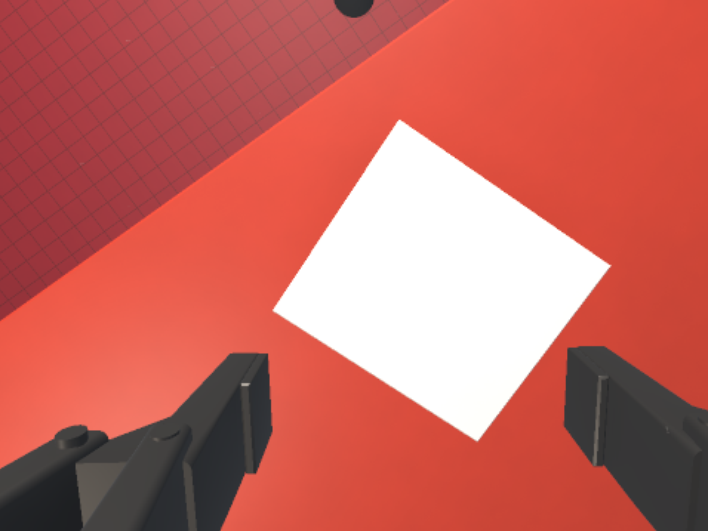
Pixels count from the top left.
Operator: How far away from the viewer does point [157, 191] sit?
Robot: 1.112 m
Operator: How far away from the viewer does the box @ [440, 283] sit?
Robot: 0.258 m
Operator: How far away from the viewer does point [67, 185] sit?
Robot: 1.122 m
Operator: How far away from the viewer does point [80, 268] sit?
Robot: 0.360 m
